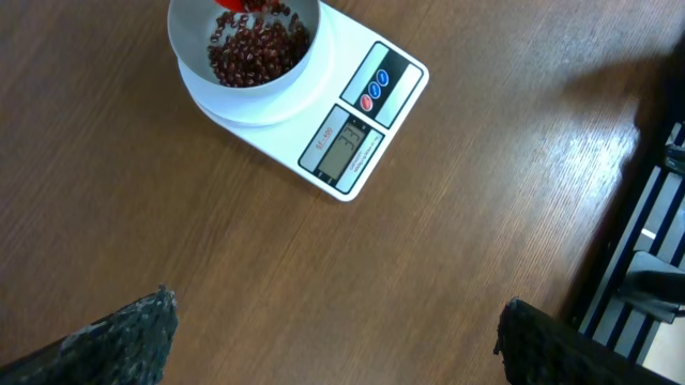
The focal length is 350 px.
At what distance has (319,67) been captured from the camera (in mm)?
318

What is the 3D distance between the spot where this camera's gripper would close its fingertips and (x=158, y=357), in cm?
4.7

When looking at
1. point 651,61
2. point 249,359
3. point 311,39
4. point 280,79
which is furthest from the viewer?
point 651,61

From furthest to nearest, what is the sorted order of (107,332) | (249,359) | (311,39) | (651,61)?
(651,61) → (249,359) → (311,39) → (107,332)

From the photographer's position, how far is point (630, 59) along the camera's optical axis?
0.35 meters

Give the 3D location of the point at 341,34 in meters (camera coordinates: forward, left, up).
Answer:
(0.331, 0.001, 0.151)

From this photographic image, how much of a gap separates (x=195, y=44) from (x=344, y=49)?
13.2 centimetres

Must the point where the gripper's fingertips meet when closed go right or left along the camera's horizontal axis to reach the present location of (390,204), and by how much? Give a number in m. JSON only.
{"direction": "right", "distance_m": 0.046}

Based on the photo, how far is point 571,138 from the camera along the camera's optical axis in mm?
338

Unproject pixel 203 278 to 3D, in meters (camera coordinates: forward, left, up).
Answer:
(0.331, 0.133, -0.082)

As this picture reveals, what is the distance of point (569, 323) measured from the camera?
317 mm

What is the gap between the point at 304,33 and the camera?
0.31 m

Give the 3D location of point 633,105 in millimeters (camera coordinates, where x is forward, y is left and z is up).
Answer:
(341, -287, 87)

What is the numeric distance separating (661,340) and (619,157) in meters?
0.17

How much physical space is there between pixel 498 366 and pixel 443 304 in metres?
0.07

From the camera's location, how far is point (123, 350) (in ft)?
0.24

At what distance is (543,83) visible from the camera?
345mm

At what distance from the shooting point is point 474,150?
33.9 cm

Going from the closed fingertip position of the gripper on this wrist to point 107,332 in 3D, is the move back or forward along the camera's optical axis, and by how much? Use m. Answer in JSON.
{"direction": "back", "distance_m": 0.026}

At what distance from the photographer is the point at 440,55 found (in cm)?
35.1

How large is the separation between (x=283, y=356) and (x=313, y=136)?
206mm

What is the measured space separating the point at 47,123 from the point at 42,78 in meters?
0.05

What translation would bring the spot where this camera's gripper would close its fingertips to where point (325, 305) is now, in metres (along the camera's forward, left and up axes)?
(0.231, 0.015, -0.071)

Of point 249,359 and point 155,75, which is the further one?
point 155,75

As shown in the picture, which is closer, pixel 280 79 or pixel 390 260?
pixel 280 79

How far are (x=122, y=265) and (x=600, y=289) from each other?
0.45 m

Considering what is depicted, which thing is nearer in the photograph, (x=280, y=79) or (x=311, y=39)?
(x=280, y=79)
